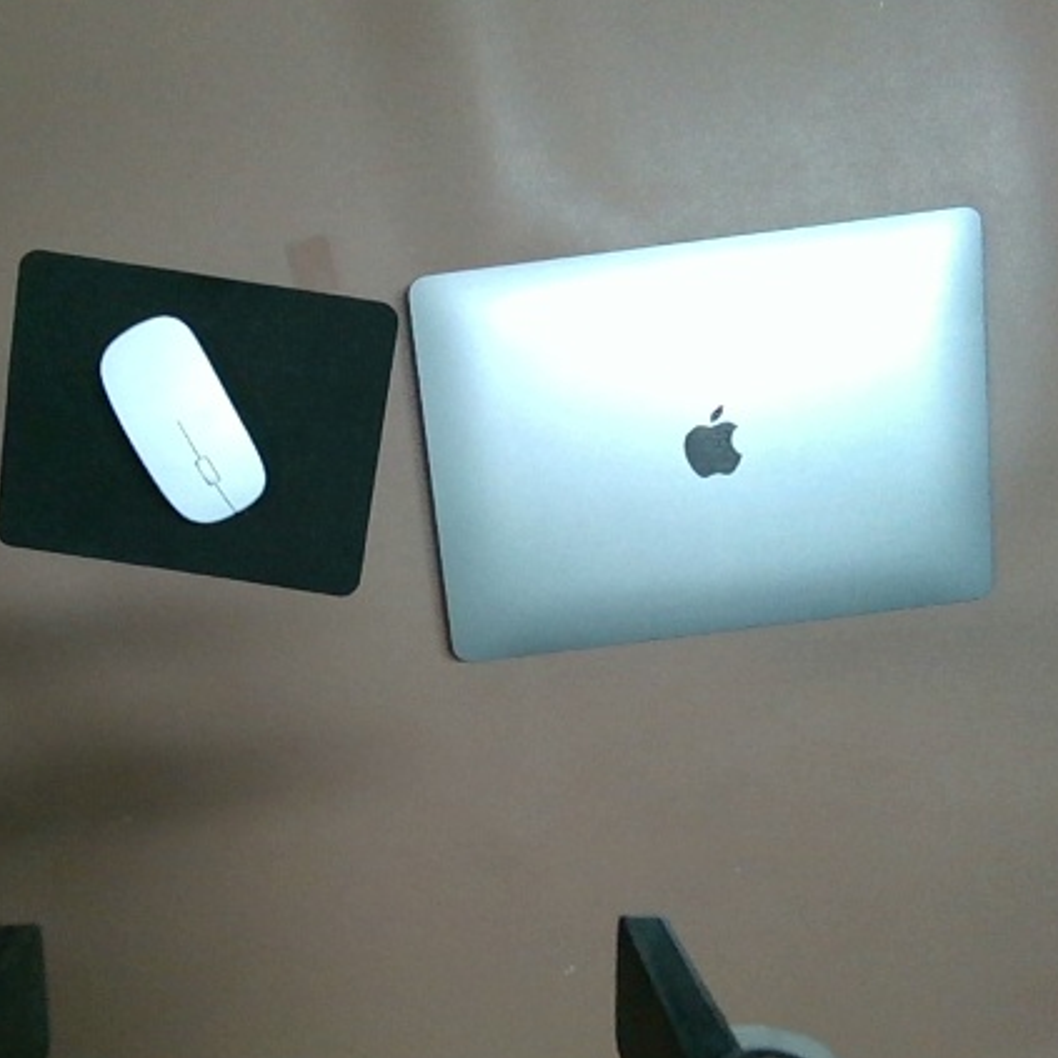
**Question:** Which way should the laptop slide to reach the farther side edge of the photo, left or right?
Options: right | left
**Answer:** left

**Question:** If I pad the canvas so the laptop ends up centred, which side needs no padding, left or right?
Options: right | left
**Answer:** left

